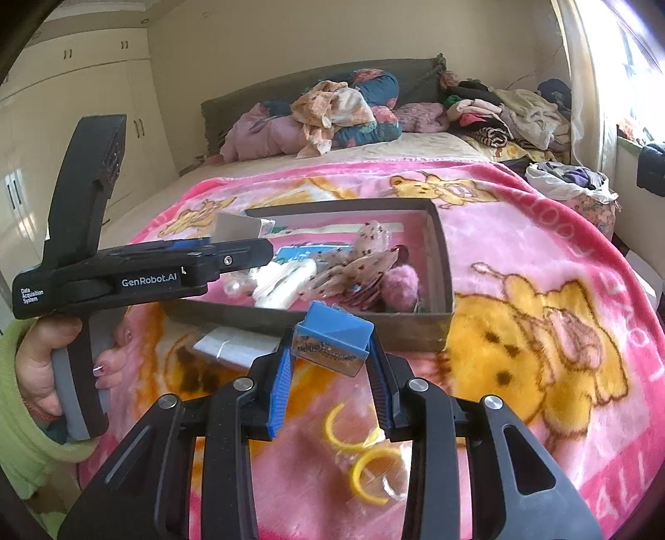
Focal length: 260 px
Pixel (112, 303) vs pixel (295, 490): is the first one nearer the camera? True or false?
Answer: true
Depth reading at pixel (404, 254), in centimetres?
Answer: 24.5
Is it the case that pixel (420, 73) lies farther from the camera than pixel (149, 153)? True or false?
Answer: false
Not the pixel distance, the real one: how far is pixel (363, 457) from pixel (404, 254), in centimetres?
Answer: 18.6
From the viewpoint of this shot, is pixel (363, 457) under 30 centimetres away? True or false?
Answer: true
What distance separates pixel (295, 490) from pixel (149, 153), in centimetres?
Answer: 310.3
